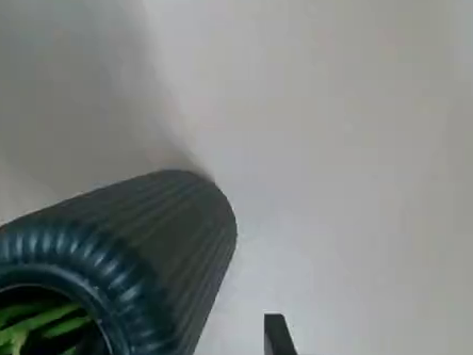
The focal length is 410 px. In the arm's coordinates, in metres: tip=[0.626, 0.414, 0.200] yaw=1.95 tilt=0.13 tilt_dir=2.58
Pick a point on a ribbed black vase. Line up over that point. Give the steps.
Ribbed black vase: pixel (102, 277)
Going straight down, the gripper lands at: (193, 328)
Gap right in the image ≈ -0.030 m
Gap up in the image ≈ 0.026 m
Image right, in the arm's axes = (cos(yaw), sin(yaw)) = (cos(1.95), sin(1.95)) = (-0.370, 0.929)
Image up, in the arm's axes = (-sin(yaw), cos(yaw)) = (-0.929, -0.370)
Move = gap right * image right + gap up * image up = -0.030 * (-0.370, 0.929) + 0.026 * (-0.929, -0.370) = (-0.013, -0.037) m
Target = tip + move = (0.626, 0.414) + (-0.013, -0.037) = (0.613, 0.377) m
Length of the move = sqrt((-0.013)^2 + (-0.037)^2) = 0.039 m
Lined up before the move (within 0.02 m)? 0.039 >= 0.02, so no
